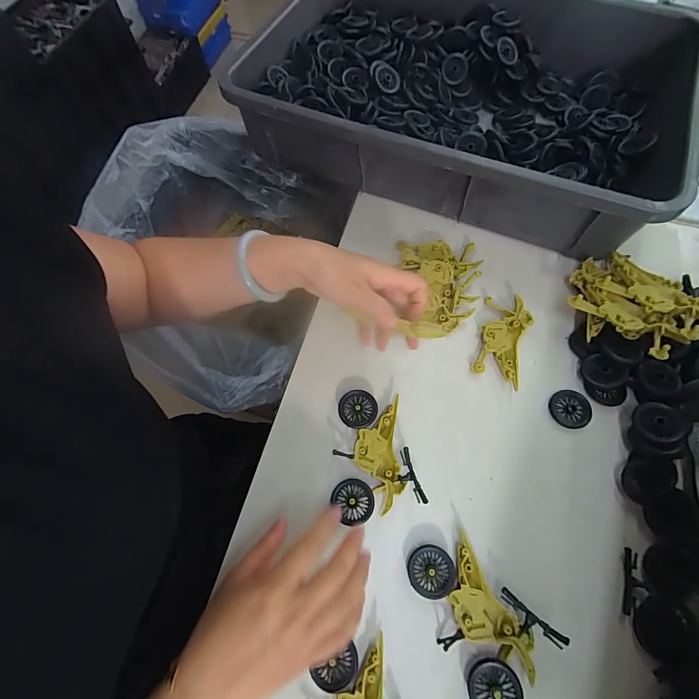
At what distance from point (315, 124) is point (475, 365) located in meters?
0.312

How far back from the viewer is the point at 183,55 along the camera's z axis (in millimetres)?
1619

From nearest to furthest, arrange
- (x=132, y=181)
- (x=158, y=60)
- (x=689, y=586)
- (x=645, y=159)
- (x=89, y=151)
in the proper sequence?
(x=689, y=586) → (x=645, y=159) → (x=132, y=181) → (x=89, y=151) → (x=158, y=60)

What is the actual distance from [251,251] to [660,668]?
463mm

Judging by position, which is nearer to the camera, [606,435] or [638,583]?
[638,583]

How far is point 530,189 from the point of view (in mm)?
338

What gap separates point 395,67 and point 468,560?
0.593 metres

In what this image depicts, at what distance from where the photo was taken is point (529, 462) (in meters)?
0.322

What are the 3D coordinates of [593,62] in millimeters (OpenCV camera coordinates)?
(342, -402, 481)

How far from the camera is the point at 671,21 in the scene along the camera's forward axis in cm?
42.1

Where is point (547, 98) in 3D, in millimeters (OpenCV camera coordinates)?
(277, -352, 482)

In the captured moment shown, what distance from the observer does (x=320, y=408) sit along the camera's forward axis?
348 mm

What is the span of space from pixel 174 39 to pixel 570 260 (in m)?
2.093

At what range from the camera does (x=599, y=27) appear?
45.5 cm

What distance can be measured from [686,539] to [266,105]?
0.575 metres

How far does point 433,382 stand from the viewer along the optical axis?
1.163 feet

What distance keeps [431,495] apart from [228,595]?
0.597ft

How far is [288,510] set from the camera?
1.009 feet

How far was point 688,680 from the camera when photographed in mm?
250

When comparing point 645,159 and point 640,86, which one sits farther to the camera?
point 640,86

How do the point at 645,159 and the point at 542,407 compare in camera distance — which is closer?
the point at 542,407

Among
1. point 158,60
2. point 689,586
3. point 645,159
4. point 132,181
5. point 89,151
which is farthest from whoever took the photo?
point 158,60

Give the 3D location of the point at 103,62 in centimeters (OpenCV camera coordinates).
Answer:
(-86.1, -100.6, 120.4)
